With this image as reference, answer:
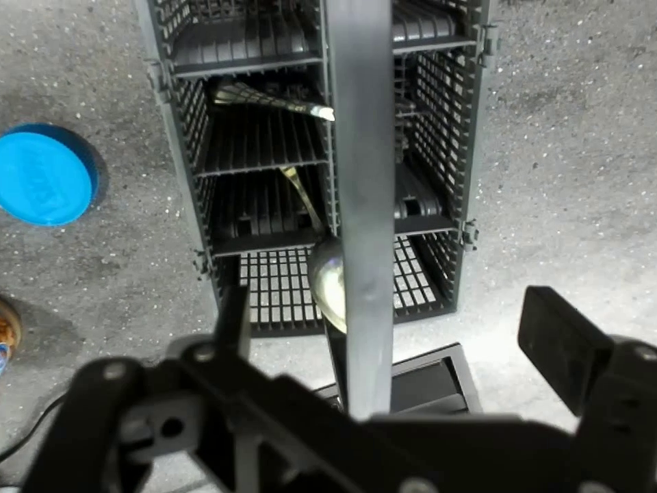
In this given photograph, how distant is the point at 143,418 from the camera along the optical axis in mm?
105

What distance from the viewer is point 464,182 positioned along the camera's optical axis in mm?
262

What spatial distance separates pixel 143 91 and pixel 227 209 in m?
0.11

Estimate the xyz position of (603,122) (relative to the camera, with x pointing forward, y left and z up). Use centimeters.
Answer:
(38.9, -20.2, 9.2)

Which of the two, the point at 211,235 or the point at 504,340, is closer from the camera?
the point at 211,235

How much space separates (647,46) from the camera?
36.4 cm

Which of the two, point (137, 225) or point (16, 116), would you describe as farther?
point (137, 225)

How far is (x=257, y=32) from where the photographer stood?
244mm

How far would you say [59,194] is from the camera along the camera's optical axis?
34.0 cm

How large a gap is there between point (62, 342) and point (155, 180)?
7.44 inches

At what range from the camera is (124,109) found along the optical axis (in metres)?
0.33

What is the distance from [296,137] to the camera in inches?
10.61

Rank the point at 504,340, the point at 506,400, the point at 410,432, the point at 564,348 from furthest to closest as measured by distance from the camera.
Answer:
the point at 506,400 > the point at 504,340 > the point at 564,348 > the point at 410,432

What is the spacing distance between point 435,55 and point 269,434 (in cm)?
24.8

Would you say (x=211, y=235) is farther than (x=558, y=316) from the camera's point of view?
Yes

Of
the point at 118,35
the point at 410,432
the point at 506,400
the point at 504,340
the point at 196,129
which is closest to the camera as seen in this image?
the point at 410,432

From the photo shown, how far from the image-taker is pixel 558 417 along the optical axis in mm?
578

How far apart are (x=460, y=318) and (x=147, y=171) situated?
309 millimetres

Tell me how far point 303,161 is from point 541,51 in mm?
208

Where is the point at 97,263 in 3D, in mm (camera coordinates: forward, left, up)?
(394, 188, -14)

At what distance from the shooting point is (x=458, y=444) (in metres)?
0.09

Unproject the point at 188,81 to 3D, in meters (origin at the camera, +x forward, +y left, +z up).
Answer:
(0.258, 0.073, 0.086)

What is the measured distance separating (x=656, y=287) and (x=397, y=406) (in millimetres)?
269
